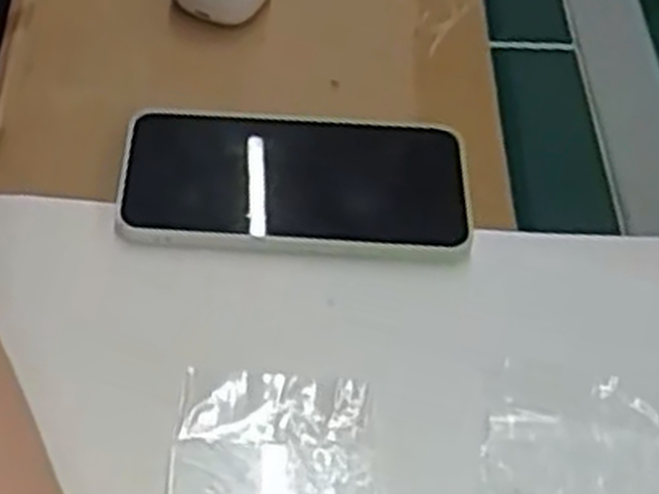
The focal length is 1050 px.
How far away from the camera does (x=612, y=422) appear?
0.448 meters

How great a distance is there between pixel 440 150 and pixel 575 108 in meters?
0.095

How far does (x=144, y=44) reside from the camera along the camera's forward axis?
1.800ft

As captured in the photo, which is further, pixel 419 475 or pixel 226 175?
pixel 226 175

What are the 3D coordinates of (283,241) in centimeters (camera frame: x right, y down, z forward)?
(-2.2, -0.3, 46.8)

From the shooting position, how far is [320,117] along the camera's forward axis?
52.3cm

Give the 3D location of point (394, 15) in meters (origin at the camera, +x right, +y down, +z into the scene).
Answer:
(0.034, -0.127, 0.583)

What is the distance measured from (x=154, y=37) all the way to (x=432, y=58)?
0.148 m

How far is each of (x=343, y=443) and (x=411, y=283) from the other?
0.083 metres

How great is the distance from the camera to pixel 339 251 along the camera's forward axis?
47.3 cm

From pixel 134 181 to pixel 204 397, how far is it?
0.110 metres

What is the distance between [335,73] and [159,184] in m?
0.129

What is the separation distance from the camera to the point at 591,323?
0.470 metres

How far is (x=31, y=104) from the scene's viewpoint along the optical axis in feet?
1.657

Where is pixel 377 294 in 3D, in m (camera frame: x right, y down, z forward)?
(0.019, 0.020, 0.465)

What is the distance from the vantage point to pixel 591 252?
495mm

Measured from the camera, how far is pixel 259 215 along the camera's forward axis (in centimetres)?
47.0

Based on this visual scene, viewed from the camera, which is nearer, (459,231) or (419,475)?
(419,475)

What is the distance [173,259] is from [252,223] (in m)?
0.039

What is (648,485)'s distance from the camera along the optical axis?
0.434 m
